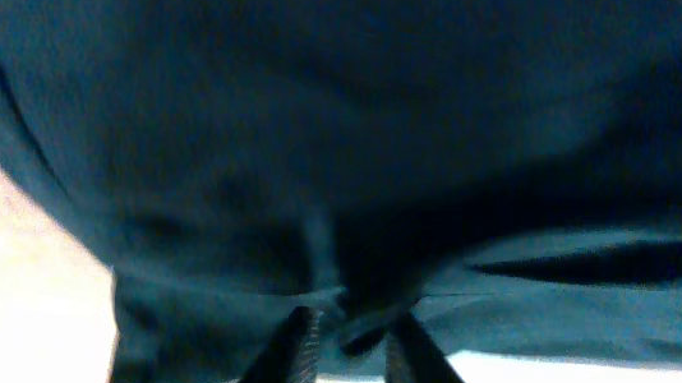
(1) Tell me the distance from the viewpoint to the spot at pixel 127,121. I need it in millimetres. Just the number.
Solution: 99
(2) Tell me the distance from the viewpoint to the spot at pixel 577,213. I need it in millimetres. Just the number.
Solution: 99
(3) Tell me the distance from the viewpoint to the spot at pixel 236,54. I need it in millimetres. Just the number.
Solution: 87
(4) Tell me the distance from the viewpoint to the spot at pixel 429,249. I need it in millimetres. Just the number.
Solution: 110
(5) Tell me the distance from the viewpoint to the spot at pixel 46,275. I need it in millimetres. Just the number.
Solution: 149
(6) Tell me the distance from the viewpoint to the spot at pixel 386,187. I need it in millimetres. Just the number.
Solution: 104
